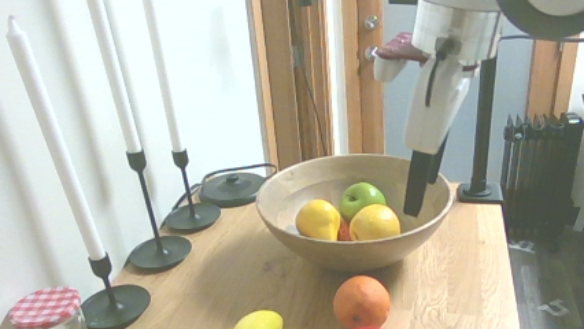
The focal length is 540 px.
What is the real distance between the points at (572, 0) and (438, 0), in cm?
14.7
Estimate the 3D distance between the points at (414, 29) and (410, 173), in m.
0.147
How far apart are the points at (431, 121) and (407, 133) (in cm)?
2.5
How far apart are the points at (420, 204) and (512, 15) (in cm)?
23.2
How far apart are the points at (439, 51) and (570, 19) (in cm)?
11.7
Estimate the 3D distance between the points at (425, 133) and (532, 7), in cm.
14.4
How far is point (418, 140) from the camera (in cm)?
52.2
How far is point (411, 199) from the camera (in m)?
0.612
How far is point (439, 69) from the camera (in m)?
0.495
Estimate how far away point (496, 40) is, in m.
0.538
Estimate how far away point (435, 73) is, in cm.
48.4
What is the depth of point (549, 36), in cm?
43.1
